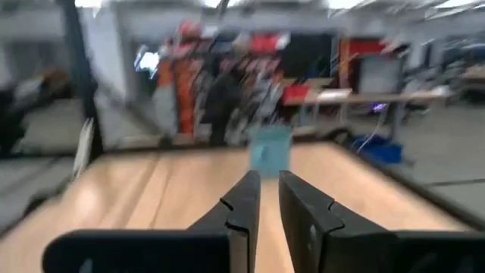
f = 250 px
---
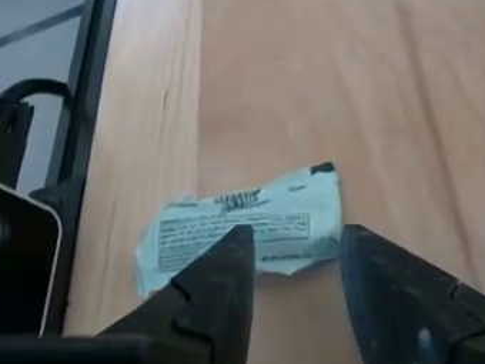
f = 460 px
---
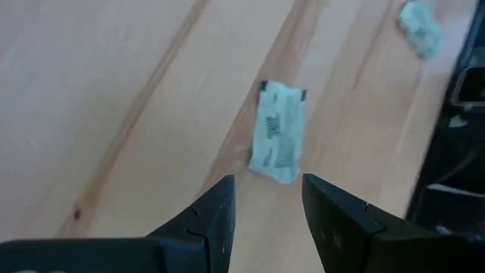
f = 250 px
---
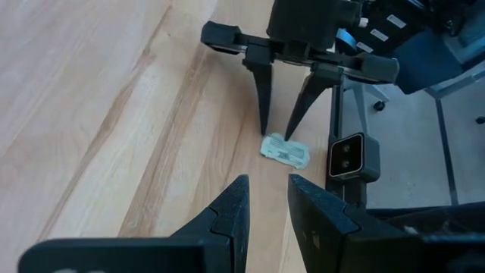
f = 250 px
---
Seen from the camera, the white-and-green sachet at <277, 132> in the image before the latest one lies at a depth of 0.14 m.
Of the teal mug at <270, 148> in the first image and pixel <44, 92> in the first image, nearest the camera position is the teal mug at <270, 148> in the first image.
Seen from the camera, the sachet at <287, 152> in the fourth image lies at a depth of 0.27 m.
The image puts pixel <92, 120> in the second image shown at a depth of 0.14 m.
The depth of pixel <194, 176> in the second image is 0.12 m.
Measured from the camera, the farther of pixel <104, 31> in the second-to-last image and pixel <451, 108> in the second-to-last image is pixel <451, 108> in the second-to-last image.
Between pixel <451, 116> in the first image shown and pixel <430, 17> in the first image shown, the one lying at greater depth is pixel <451, 116> in the first image shown.
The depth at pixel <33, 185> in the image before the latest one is 0.09 m.
